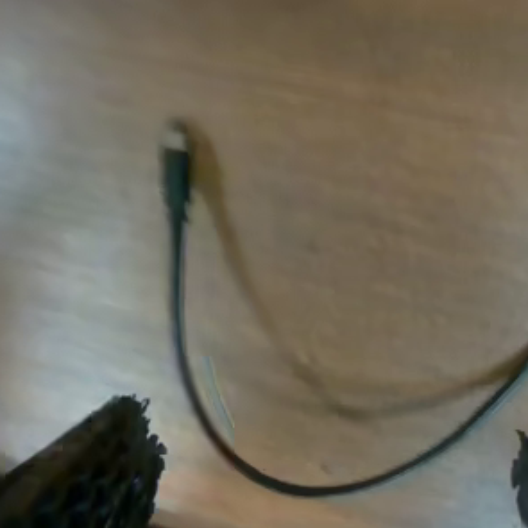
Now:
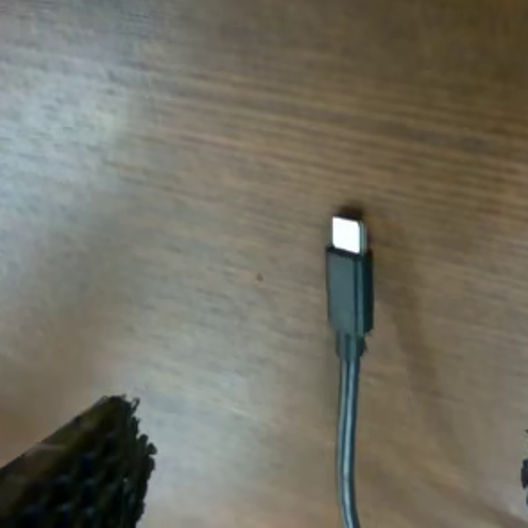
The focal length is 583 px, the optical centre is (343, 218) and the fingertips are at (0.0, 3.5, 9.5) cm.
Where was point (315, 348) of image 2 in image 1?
[159, 234]
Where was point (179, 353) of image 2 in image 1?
[65, 254]
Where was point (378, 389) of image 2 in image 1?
[200, 261]
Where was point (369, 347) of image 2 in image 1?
[189, 219]
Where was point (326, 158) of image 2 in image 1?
[164, 88]
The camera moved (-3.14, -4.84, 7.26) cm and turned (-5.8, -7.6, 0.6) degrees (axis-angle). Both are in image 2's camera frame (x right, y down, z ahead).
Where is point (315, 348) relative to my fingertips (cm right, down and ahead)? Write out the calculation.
Match in image 1: (159, 234)
Lens distortion: small
Corrected for the turn = (159, 234) rotated by (5.8, 7.6, -0.6) degrees = (241, 177)
Parallax in y = 177 - 348 = -171 px
Pixels from centre = 177 - 218 = -41 px
Depth = (focal length · move down - pixels from centre · move ahead) / parallax = (583 · (-4.84) - (-41) · 7.26) / (-171) = (-2821.72 - (-297.66)) / (-171) = -2524.06 / (-171) = 14.8 cm
Right of the camera = (x - centre x) · depth / focal length = (315 - 343) · 14.8 / 583 = -0.7 cm
Down from the camera = (y - centre y) · depth / focal length = (348 - 218) · 14.8 / 583 = 3.3 cm
Offset = (right, down, depth) - fingertips = (-0.7, 3.3, 14.8) - (0.0, 3.5, 9.5) = (-0.7, -0.2, 5.3) cm
Between the fingers? no
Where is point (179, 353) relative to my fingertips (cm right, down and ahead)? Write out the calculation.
Match in image 1: (65, 254)
Lens distortion: small
Corrected for the turn = (65, 254) rotated by (5.8, 7.6, -0.6) degrees = (155, 197)
Parallax in y = 197 - 353 = -156 px
Pixels from centre = 197 - 218 = -21 px
Depth = (focal length · move down - pixels from centre · move ahead) / parallax = (583 · (-4.84) - (-21) · 7.26) / (-156) = (-2821.72 - (-152.46)) / (-156) = -2669.26 / (-156) = 17.1 cm
Right of the camera = (x - centre x) · depth / focal length = (179 - 343) · 17.1 / 583 = -4.8 cm
Down from the camera = (y - centre y) · depth / focal length = (353 - 218) · 17.1 / 583 = 4.0 cm
Offset = (right, down, depth) - fingertips = (-4.8, 4.0, 17.1) - (0.0, 3.5, 9.5) = (-4.8, 0.5, 7.6) cm
Between the fingers? no
